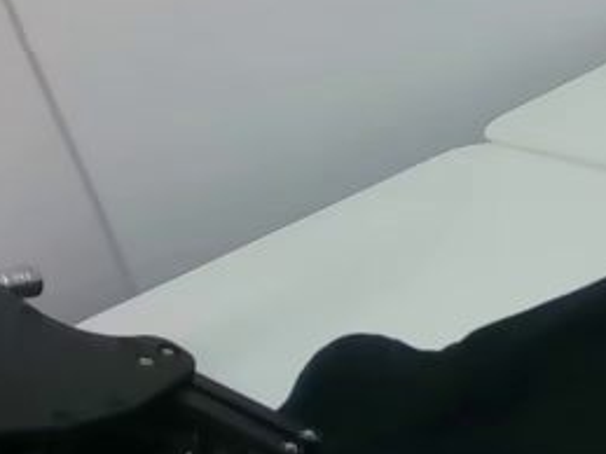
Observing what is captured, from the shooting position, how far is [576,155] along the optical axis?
75.7 centimetres

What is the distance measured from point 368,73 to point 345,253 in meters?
0.165

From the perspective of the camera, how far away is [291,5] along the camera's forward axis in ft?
2.736

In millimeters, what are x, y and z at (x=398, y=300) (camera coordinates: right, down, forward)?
(44, 34, 656)

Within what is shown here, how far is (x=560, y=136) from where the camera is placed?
796mm

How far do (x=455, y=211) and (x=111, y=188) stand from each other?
200 mm

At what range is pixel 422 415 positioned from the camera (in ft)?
1.702

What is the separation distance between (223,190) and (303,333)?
7.81 inches

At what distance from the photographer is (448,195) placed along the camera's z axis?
2.519 feet

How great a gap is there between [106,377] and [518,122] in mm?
513

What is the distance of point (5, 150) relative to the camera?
79.0 cm

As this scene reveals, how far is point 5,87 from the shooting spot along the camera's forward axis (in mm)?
784

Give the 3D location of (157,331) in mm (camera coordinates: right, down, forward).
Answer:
(-72, 53, 726)

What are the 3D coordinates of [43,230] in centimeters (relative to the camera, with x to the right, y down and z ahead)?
(-14.1, 0.3, 80.6)

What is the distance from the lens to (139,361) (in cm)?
38.7

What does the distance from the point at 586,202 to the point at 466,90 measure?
214mm

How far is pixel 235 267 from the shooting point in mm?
776

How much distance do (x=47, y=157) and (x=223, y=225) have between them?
0.107 m
